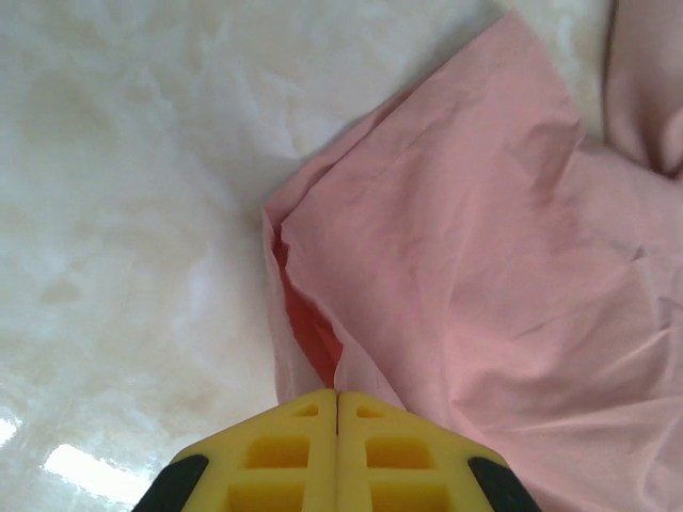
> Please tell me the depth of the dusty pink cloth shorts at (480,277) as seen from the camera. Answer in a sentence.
The distance from the camera to the dusty pink cloth shorts at (480,277) comes out to 22.5 cm.
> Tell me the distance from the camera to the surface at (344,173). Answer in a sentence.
The range from the camera to the surface at (344,173) is 20.3 cm.
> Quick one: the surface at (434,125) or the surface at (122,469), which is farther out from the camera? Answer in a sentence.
Seen from the camera, of the surface at (122,469) and the surface at (434,125) the further one is the surface at (434,125).
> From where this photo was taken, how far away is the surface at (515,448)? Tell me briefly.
The surface at (515,448) is at a depth of 21.9 cm.
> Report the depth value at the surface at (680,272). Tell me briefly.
The scene depth at the surface at (680,272) is 22.8 cm.
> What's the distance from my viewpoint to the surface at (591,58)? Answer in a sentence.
In camera coordinates, the surface at (591,58) has a depth of 27.0 cm.
